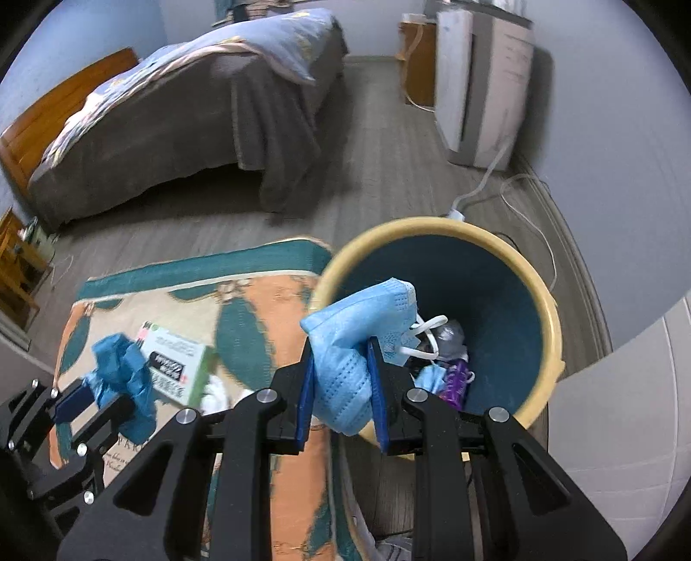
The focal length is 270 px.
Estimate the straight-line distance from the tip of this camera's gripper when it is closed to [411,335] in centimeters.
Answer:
4.2

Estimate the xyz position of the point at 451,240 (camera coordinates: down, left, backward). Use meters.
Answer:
(-0.051, -0.131, -0.300)

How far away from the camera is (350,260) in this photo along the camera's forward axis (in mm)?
278

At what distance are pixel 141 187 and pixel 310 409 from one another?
1087mm

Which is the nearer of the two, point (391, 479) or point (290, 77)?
point (391, 479)

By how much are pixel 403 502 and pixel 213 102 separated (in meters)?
0.96

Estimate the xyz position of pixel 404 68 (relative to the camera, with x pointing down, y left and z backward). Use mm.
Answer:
(-1154, -336, -1061)

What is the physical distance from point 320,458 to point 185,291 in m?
0.26

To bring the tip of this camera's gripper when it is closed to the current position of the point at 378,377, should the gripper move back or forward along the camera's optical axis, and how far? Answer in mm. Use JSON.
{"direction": "back", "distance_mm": 39}

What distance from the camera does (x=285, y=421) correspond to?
0.07 meters

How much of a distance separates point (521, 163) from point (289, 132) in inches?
31.27

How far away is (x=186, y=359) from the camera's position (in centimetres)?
23.5

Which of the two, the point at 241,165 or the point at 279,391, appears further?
the point at 241,165

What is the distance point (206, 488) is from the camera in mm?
52

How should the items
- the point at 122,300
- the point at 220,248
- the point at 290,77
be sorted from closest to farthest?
the point at 122,300 < the point at 290,77 < the point at 220,248

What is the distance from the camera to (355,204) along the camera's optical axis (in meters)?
0.72

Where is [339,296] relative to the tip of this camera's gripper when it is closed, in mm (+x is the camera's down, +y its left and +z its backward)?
(-23, 4, -140)

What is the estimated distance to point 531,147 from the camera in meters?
0.64

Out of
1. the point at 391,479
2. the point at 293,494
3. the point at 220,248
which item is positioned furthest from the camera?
the point at 220,248

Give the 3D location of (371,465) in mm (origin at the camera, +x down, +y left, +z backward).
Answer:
(310, -49, -371)

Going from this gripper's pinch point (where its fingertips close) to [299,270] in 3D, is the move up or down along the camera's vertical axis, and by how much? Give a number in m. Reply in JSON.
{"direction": "up", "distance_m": 0.050}

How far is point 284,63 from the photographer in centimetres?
49.2

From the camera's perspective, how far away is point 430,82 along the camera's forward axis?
1043 mm

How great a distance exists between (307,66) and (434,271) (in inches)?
32.26

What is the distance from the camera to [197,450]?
0.180 feet

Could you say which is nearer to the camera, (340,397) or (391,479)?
(340,397)

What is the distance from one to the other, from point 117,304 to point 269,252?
27.9 cm
